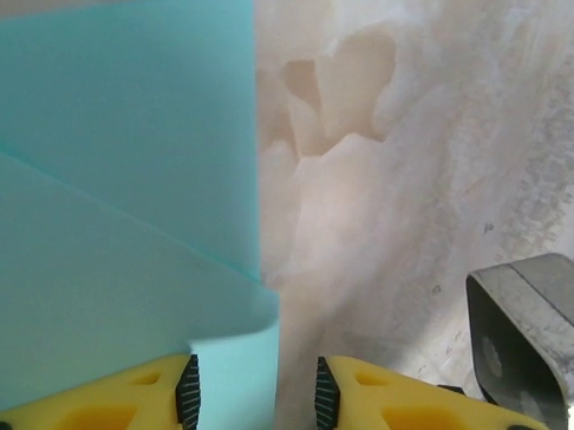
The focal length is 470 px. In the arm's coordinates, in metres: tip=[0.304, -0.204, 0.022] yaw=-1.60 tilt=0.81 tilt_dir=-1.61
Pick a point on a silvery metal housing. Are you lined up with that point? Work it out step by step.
Silvery metal housing: at (550, 357)
Spot straight below the gripper: (224, 352)
Offset right in the image ~ 0.035 m
Offset up in the image ~ 0.009 m
Image right, in the arm's axes = (cos(yaw), sin(yaw)) = (cos(-1.60), sin(-1.60)) = (-0.029, -1.000)
Image up, in the arm's axes = (-sin(yaw), cos(yaw)) = (1.000, -0.029)
Move = offset right * image right + offset up * image up = 0.035 * (-0.029, -1.000) + 0.009 * (1.000, -0.029) = (0.008, -0.035) m
Target = tip + move = (0.304, -0.204) + (0.008, -0.035) = (0.312, -0.239) m
Distance to move = sqrt(0.008**2 + (-0.035)**2) = 0.036 m
Lined up (within 0.02 m)? 0.036 >= 0.02, so no
